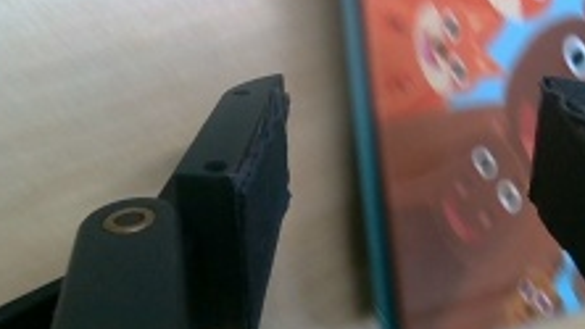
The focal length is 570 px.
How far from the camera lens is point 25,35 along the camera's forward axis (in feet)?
0.343

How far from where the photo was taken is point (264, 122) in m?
0.086

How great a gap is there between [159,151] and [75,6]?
0.102 ft

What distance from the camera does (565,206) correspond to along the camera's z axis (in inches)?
3.41

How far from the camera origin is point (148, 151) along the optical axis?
0.112m

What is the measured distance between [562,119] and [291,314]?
6.7 cm

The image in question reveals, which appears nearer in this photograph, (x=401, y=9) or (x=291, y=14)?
(x=401, y=9)

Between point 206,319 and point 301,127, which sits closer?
point 206,319

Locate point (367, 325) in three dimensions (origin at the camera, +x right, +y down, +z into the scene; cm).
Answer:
(1.7, 3.5, 12.9)

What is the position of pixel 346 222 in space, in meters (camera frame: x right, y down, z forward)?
(0.012, 0.013, 0.128)

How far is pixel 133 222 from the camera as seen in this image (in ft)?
0.240

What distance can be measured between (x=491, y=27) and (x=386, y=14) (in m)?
0.025

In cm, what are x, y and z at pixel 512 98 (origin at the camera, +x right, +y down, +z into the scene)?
(4.5, -1.4, 11.3)

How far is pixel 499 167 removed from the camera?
0.365 ft

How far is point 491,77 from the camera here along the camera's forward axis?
110 millimetres

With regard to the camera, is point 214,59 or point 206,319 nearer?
point 206,319

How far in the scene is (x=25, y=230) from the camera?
104 millimetres

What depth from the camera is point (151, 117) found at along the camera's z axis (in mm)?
112

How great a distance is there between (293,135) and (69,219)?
0.046 meters

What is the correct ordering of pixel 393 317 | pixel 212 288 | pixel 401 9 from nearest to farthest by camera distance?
pixel 212 288, pixel 401 9, pixel 393 317

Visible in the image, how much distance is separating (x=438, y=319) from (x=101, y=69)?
0.085 metres

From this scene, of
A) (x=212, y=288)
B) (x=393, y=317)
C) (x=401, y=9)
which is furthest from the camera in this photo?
(x=393, y=317)

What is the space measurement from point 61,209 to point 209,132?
0.039 m
